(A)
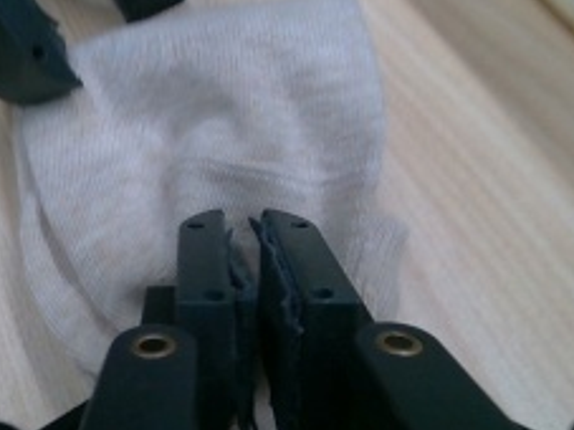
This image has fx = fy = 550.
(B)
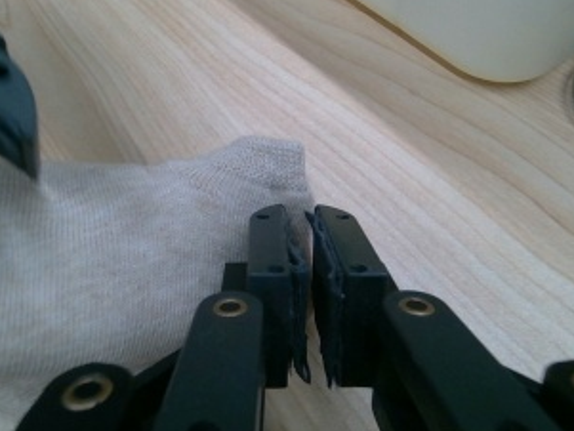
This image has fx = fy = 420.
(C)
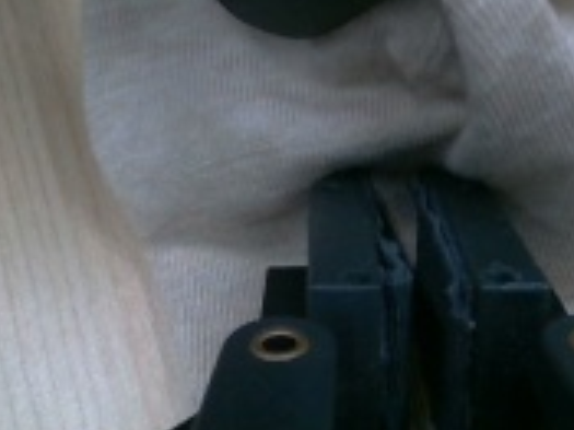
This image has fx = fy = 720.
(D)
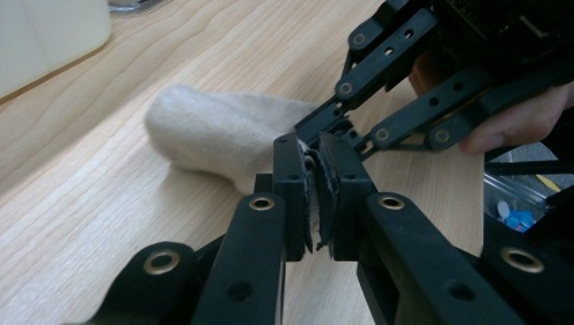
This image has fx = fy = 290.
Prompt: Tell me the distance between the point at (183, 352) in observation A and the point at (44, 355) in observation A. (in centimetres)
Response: Approximately 6.4 centimetres

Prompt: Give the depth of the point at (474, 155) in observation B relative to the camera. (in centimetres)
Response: Approximately 14.7 centimetres

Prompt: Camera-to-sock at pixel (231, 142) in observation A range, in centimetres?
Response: Approximately 9.9 centimetres

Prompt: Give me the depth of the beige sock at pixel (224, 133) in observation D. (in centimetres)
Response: Approximately 10.8 centimetres

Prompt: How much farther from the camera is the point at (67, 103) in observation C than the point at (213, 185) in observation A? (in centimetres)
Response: 3.8 centimetres

